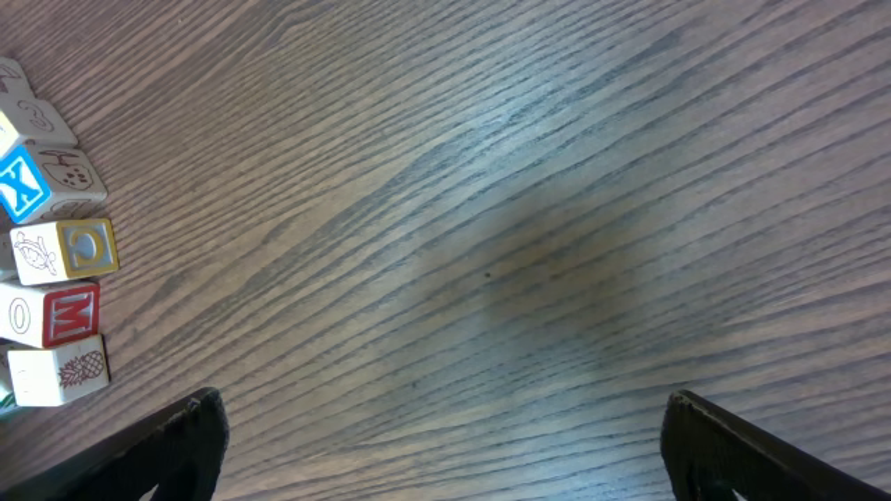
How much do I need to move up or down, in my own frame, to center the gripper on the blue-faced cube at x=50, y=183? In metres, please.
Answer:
up: 0.009
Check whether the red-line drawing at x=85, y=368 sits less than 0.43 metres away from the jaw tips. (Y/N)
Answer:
Y
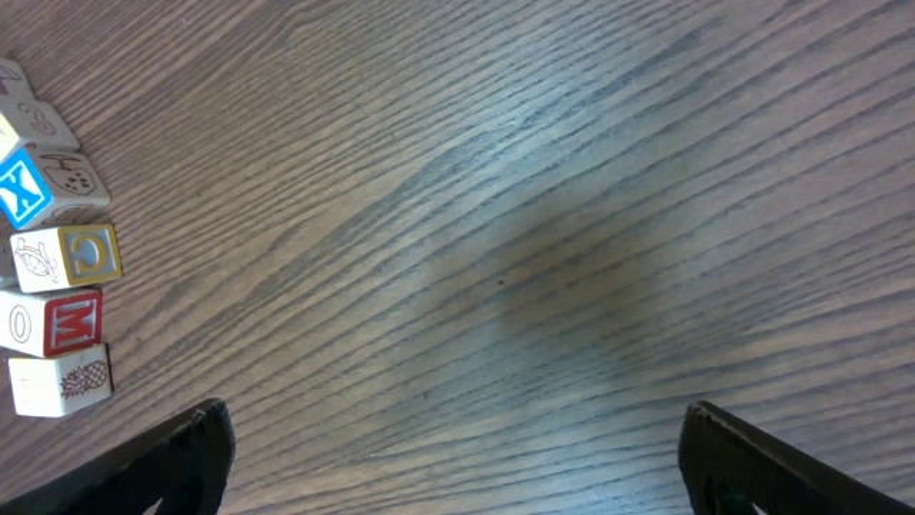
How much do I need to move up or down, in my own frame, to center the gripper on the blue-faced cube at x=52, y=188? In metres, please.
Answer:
up: 0.009
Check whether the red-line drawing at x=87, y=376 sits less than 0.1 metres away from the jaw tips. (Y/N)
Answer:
N
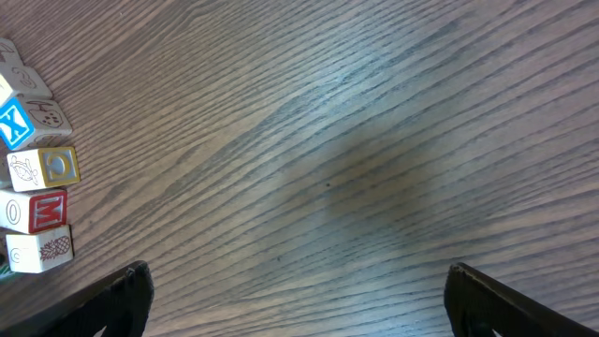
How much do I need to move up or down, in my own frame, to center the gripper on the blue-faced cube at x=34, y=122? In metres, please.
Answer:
up: 0.010
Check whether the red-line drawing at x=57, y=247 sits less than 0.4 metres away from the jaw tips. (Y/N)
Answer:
Y
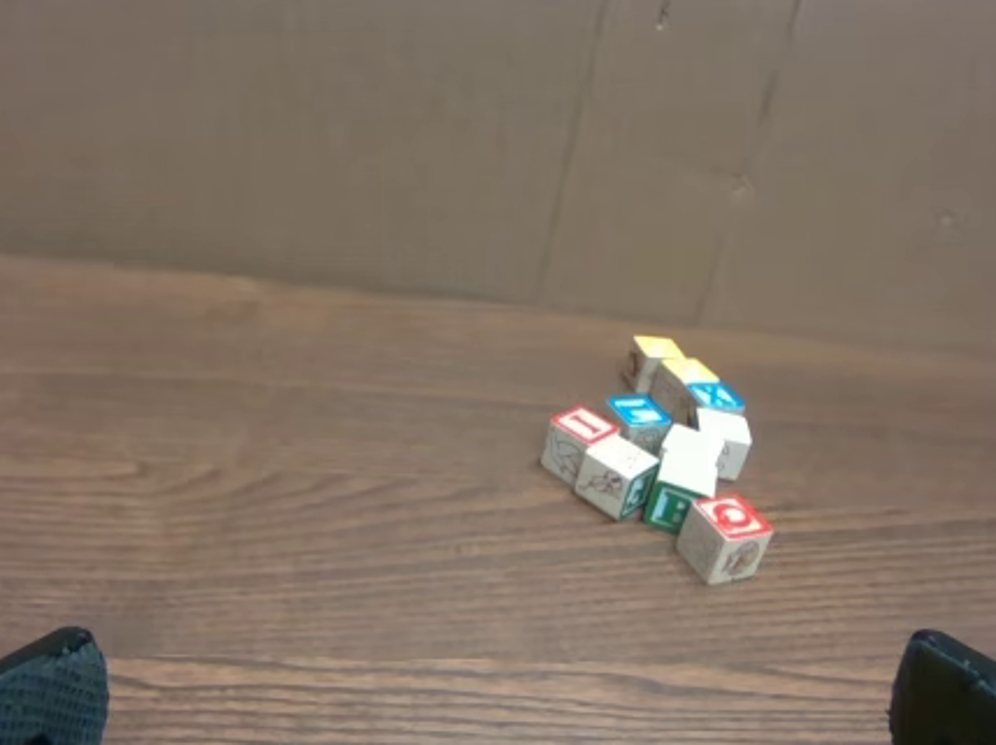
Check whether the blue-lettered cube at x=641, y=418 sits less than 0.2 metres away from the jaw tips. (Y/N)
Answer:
N
